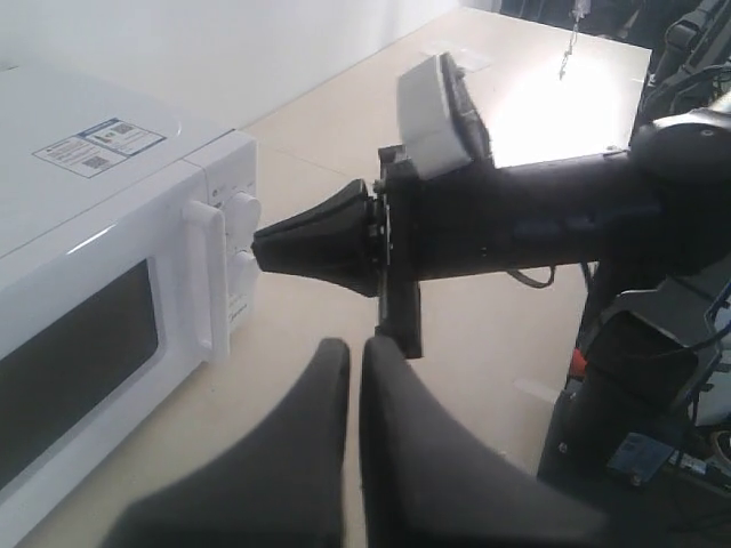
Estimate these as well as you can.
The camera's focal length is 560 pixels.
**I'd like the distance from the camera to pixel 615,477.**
54.9 centimetres

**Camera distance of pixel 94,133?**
49.1 centimetres

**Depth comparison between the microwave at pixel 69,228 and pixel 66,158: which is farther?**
pixel 66,158

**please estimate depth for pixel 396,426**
8.1 centimetres

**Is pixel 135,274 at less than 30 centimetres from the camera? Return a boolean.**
false

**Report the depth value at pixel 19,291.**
34.2 centimetres

